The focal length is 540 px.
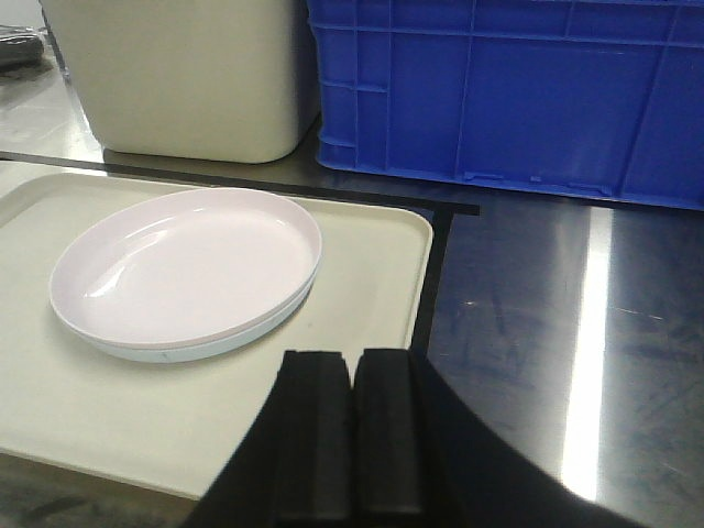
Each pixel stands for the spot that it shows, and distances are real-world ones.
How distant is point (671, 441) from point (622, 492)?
0.04 m

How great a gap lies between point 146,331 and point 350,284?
13.8 centimetres

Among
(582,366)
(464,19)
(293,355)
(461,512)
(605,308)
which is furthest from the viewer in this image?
(464,19)

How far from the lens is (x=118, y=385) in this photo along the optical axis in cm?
31.9

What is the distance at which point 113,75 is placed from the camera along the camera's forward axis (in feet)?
1.67

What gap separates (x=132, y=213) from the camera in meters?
0.44

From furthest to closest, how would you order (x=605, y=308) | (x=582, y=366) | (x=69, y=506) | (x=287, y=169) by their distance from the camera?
1. (x=287, y=169)
2. (x=605, y=308)
3. (x=582, y=366)
4. (x=69, y=506)

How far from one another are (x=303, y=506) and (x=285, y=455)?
0.036 feet

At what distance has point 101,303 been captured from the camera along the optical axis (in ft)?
1.23

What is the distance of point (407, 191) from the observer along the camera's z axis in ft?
1.62

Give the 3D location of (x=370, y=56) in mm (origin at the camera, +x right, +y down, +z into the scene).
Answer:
(16, -158, 454)

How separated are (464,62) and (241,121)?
209 millimetres

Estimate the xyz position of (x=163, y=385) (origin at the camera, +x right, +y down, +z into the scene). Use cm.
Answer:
(-10.9, 8.0, 31.8)

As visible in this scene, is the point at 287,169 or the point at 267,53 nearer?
the point at 267,53

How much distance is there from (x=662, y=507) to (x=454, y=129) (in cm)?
31.5

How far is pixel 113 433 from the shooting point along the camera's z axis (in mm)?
293

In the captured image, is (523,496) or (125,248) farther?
(125,248)

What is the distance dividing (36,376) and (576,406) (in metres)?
0.31

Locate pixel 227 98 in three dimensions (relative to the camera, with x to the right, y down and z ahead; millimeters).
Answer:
(-112, -135, 497)

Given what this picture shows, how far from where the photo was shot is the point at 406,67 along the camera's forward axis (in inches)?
17.73

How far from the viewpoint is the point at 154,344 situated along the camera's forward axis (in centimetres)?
31.3

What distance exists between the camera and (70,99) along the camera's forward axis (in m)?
0.72

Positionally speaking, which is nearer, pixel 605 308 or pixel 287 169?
pixel 605 308
